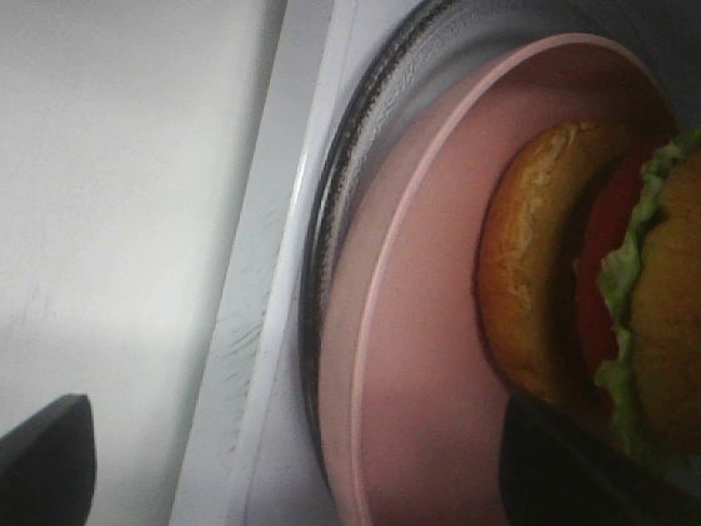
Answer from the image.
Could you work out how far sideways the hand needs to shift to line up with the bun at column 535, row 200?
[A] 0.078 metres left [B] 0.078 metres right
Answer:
B
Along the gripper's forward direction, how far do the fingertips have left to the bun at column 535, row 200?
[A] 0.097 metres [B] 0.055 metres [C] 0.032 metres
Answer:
A
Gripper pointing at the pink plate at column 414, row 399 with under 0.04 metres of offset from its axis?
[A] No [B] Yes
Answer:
A
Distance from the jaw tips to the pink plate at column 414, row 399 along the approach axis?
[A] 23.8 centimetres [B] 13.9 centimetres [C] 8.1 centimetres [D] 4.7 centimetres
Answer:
C
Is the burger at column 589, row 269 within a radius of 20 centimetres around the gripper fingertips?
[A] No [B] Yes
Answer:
B
